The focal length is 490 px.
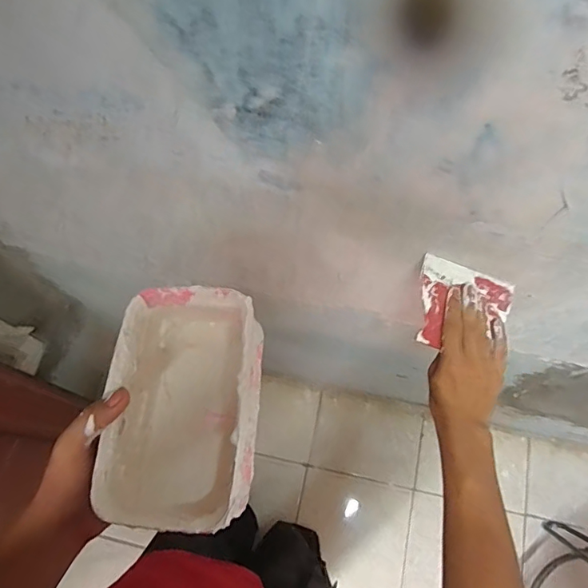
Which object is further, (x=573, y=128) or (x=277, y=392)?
(x=277, y=392)

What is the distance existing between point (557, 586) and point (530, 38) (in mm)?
1485

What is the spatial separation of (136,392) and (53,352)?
877 mm

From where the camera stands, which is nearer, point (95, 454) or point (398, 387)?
point (95, 454)

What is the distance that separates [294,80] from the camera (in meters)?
0.380

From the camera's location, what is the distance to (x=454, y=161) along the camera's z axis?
42.7 cm

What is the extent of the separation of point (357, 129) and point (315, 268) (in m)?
0.305

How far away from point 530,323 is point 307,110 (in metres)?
0.486

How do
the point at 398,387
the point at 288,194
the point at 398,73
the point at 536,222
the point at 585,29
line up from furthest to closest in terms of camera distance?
the point at 398,387
the point at 288,194
the point at 536,222
the point at 398,73
the point at 585,29

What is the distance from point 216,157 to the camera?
0.499 metres

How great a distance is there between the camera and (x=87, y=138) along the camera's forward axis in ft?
1.705

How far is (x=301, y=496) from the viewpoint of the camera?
133.4 centimetres

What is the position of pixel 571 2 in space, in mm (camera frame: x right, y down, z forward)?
(157, -165, 277)

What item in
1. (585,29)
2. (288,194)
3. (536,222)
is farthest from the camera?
(288,194)

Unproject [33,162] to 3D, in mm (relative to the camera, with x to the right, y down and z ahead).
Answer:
(-320, -162, 602)

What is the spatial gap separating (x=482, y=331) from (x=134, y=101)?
0.442m

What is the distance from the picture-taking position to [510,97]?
0.350 metres

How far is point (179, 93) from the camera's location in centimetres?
42.3

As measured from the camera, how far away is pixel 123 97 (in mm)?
449

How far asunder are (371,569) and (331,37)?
1279 mm

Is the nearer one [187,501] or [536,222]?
[187,501]

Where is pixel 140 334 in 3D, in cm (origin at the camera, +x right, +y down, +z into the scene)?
(-13.4, 3.5, 42.5)

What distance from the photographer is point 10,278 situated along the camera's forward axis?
1006 mm
